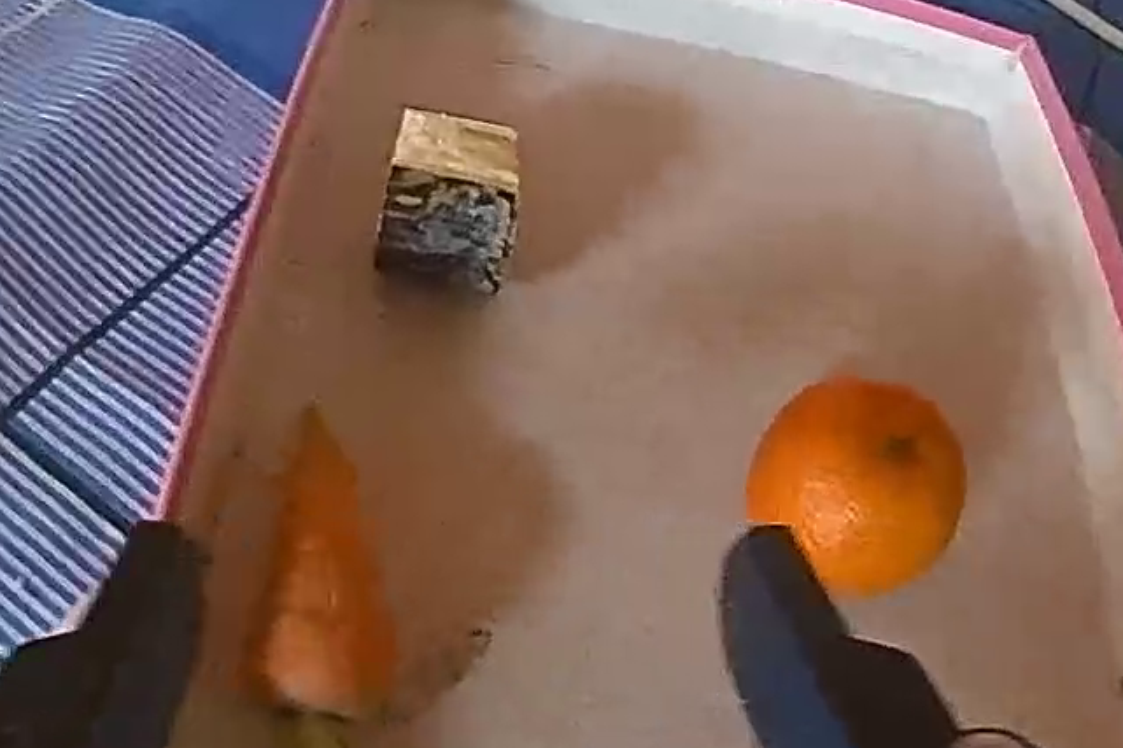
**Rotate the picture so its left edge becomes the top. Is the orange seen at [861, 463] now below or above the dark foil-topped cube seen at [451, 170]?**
below

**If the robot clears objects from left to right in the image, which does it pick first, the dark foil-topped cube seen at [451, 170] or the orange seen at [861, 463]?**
the dark foil-topped cube

